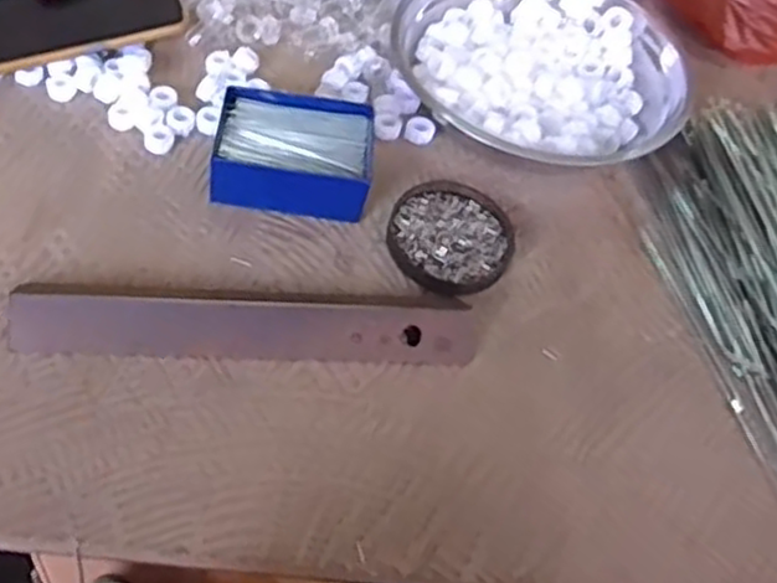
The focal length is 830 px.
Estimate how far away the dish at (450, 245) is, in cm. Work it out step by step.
Endpoints: (386, 237), (514, 237)
Actual size ≈ 9.0 cm
Size in pixels = 514 − 386 = 128 px
Distance from the camera = focal length × actual size / size in pixels = 830 × 9.0 / 128 = 58.4 cm
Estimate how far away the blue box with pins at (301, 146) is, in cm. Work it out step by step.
Endpoints: (212, 145), (372, 166)
Actual size ≈ 11.6 cm
Size in pixels = √((372 − 212)² + (166 − 145)²) = 161 px
Distance from the camera = focal length × actual size / size in pixels = 830 × 11.6 / 161 = 59.8 cm
